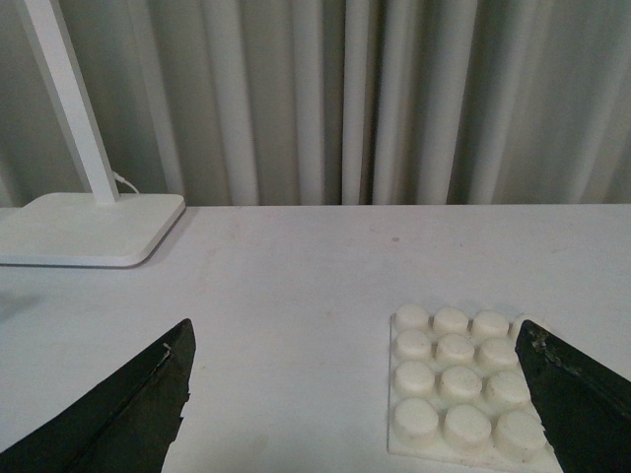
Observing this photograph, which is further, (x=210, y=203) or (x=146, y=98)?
(x=210, y=203)

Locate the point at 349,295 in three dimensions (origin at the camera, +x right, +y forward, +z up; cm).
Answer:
(3.2, 37.9, -5.2)

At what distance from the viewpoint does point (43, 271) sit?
1.382 ft

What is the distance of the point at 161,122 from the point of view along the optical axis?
0.527 m

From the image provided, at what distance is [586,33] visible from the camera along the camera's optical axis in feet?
1.571

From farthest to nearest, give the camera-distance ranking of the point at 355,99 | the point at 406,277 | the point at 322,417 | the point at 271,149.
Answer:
the point at 271,149
the point at 355,99
the point at 406,277
the point at 322,417

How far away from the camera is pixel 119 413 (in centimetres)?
6.8

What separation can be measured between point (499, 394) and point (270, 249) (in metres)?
0.271

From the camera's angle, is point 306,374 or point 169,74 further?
point 169,74

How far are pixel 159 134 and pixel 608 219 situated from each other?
1.972ft

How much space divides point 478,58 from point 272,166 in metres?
0.310

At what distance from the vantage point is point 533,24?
0.456m

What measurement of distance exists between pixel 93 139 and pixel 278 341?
343 mm

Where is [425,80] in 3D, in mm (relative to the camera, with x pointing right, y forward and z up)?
(141, 504, 208)

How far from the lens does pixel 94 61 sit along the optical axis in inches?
20.00

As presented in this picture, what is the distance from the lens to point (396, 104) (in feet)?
1.626

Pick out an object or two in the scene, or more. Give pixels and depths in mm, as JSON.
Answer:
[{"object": "pale pleated curtain", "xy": [326, 98], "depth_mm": 518}]

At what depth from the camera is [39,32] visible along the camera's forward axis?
15.92 inches
